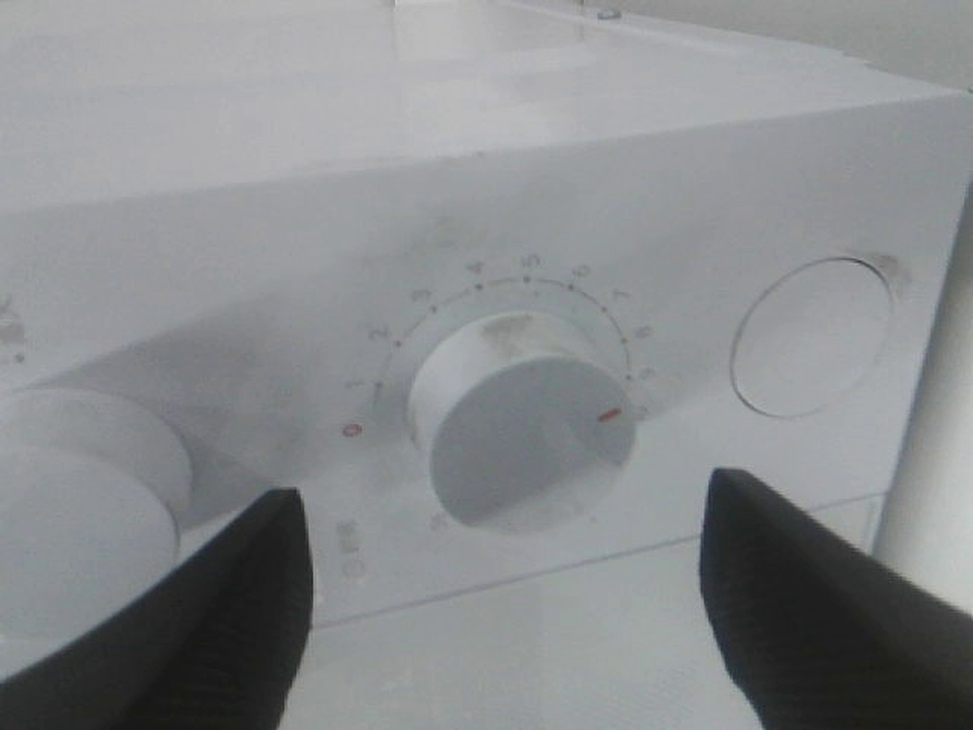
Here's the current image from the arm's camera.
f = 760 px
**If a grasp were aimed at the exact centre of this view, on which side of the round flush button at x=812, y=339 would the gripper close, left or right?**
left

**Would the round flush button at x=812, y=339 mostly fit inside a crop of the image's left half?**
no

